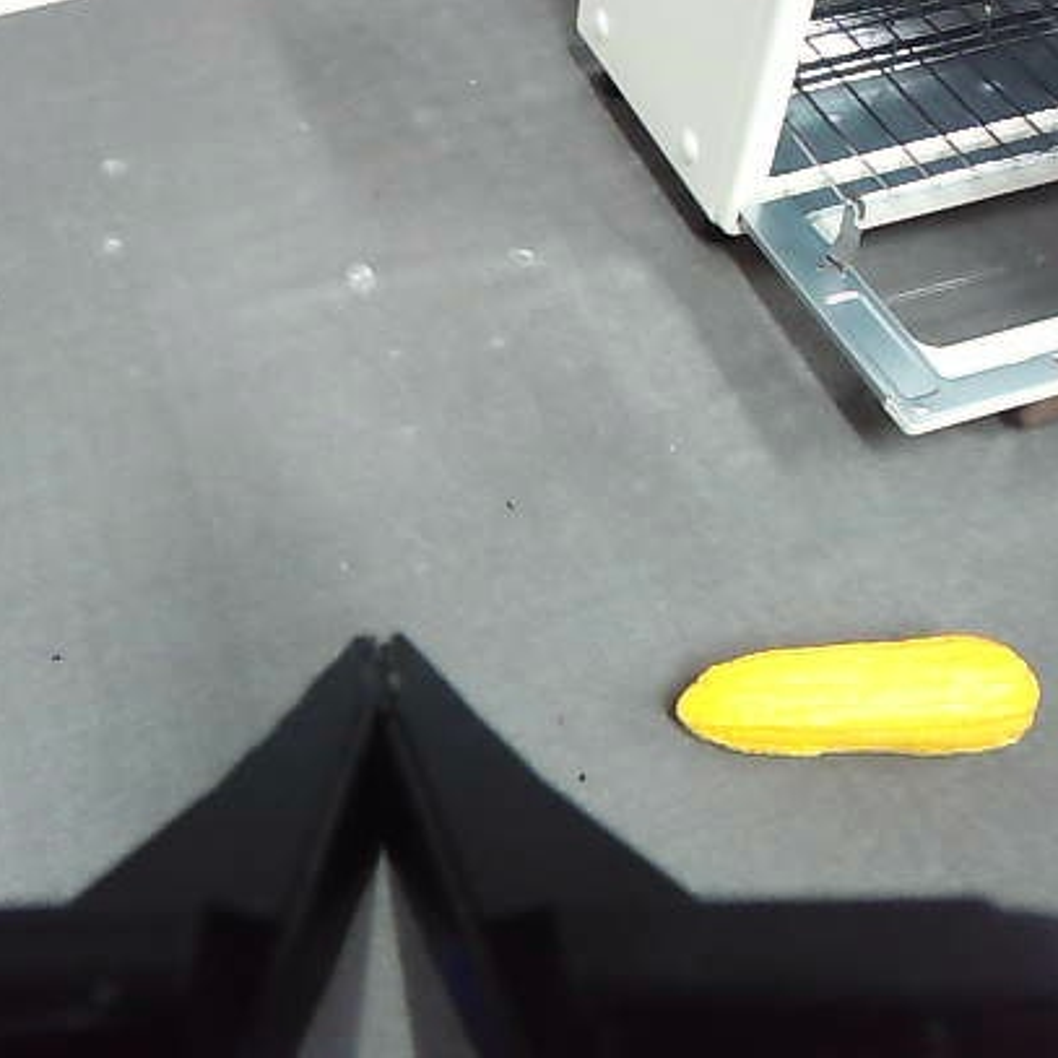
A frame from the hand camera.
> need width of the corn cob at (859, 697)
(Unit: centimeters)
Something like 4.4 centimeters.
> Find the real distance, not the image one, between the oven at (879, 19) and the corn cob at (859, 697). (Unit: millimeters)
Approximately 478 millimeters.
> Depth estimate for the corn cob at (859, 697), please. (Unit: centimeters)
Depth: 45.2 centimeters.
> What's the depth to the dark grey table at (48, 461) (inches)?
Looks like 23.2 inches.
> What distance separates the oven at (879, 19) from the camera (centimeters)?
It's roughly 73.9 centimeters from the lens.
